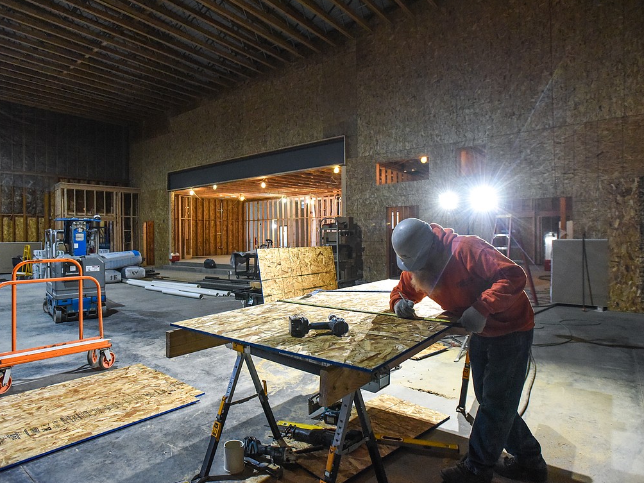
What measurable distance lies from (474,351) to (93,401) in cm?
376

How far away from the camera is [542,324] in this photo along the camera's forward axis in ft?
23.8

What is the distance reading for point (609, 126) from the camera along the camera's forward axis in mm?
8547

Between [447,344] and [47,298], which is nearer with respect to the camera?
[447,344]

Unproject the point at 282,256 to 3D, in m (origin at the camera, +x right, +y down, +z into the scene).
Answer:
(-0.69, 0.26, 6.78)

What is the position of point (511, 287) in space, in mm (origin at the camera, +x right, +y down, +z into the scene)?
(1160, 284, 2412)

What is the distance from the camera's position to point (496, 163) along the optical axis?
389 inches

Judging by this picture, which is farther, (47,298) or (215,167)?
(215,167)

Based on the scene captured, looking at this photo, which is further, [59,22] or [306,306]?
[59,22]

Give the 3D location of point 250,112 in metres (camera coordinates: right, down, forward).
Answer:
(-2.82, -5.06, 15.30)

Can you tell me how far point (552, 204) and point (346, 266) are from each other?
1076cm

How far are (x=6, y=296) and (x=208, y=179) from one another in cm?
843

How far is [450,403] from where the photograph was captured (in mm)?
4019

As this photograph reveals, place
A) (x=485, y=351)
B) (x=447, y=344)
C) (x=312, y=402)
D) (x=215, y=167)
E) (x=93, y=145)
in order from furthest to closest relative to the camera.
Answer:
(x=93, y=145) > (x=215, y=167) > (x=447, y=344) > (x=312, y=402) > (x=485, y=351)

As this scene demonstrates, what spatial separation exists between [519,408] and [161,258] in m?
18.8

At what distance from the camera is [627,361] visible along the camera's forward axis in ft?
17.0

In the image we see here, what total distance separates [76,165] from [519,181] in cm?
2080

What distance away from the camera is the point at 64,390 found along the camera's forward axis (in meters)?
4.31

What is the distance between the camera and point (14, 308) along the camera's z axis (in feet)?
14.7

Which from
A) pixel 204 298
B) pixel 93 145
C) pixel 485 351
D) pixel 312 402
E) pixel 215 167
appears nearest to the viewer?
pixel 485 351

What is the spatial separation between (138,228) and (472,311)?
70.4 feet

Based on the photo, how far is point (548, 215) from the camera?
606 inches

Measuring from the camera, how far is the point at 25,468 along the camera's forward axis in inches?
113
